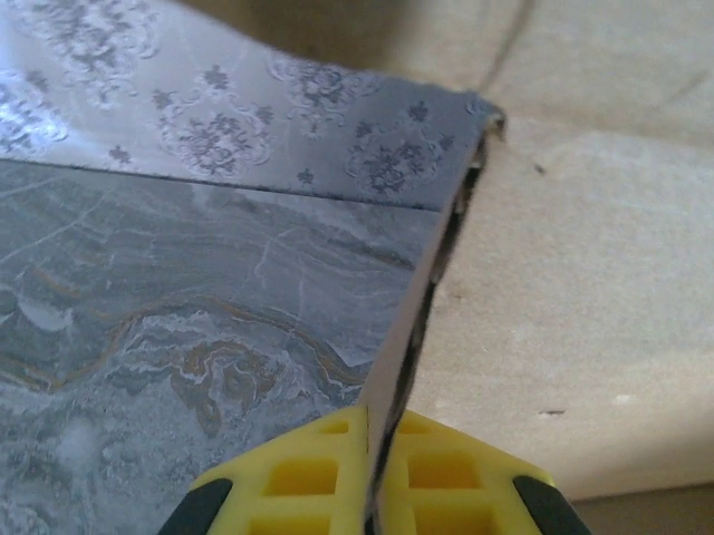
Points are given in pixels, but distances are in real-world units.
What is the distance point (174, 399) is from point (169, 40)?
17.8 cm

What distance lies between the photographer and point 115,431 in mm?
200

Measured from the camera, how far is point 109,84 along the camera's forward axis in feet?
0.757

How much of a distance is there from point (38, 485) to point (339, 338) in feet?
0.499

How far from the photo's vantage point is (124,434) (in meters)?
0.201

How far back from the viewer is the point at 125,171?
0.281 meters

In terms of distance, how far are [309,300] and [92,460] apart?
13.2cm

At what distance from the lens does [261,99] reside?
0.247 m

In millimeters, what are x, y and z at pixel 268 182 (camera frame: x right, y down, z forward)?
(-65, -59, 301)

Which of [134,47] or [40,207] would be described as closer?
[134,47]

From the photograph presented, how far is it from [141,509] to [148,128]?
20.2 cm

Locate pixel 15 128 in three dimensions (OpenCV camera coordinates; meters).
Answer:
(-0.200, -0.080, 0.249)

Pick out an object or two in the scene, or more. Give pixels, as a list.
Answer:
- close paper box (580, 280)

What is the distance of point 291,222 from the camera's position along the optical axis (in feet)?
0.962

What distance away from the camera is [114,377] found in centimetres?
21.3

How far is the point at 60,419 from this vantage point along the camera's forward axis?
0.647ft

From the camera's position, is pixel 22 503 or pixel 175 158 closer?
pixel 22 503

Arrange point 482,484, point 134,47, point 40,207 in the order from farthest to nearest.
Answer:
point 40,207, point 134,47, point 482,484
